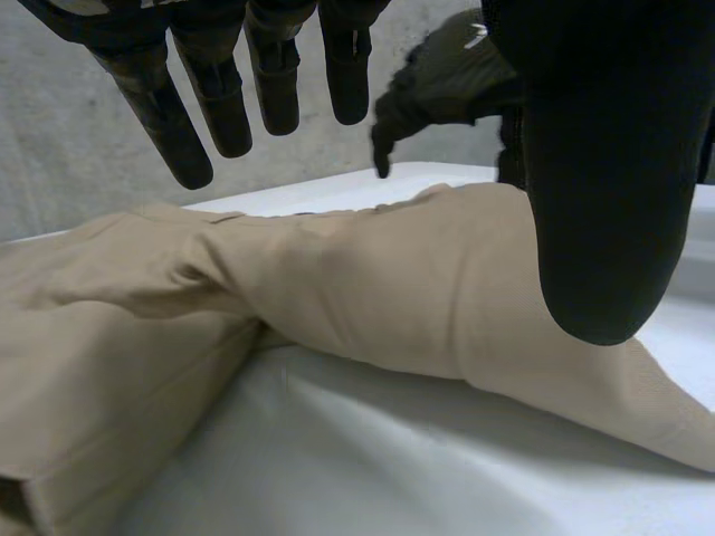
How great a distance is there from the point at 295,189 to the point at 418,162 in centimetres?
29.1

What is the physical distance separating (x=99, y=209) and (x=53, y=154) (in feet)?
0.277

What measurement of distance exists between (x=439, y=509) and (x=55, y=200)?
61.3 centimetres

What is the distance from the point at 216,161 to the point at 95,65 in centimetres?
19.0

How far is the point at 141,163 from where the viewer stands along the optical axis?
24.12 inches

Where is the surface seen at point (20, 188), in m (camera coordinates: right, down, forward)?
(-0.418, -0.104, 0.538)

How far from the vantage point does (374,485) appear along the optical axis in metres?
0.167

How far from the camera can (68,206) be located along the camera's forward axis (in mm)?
572

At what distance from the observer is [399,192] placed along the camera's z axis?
2.029ft

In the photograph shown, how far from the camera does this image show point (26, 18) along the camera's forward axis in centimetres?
50.5

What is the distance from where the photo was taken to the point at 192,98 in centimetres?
62.8

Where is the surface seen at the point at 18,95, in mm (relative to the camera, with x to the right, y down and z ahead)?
(-404, -210, 517)

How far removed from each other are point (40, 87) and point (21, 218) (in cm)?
16.2

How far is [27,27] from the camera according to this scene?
0.507 metres

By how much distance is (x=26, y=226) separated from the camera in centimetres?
55.0

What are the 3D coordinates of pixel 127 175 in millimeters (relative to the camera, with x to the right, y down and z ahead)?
(-321, -134, 607)

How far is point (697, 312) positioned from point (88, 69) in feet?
2.210

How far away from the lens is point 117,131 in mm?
587
